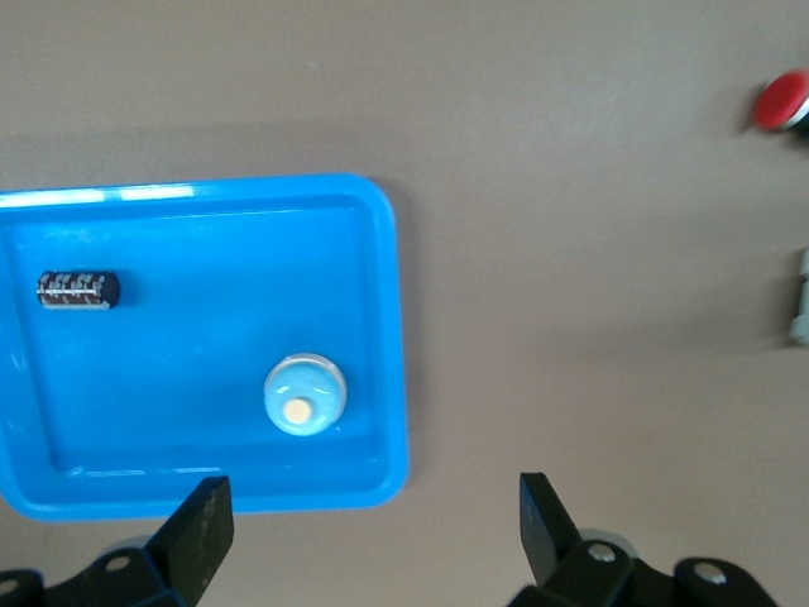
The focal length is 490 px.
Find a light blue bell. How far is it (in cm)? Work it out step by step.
Location: (305, 393)
Endpoints: (263, 394), (346, 394)
Size in the image = 346 − 263 = 83 px
True size ≈ 6.4 cm
Distance = focal length × true size / size in the image = 490 × 6.4 / 83 = 37.8 cm
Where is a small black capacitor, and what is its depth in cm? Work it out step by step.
Location: (77, 288)
Endpoints: (78, 271), (78, 309)
Size in the image = 309 − 271 = 38 px
True size ≈ 2.8 cm
Distance = focal length × true size / size in the image = 490 × 2.8 / 38 = 36.1 cm
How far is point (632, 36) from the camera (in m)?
0.35
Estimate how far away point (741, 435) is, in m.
0.42
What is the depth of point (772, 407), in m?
0.41
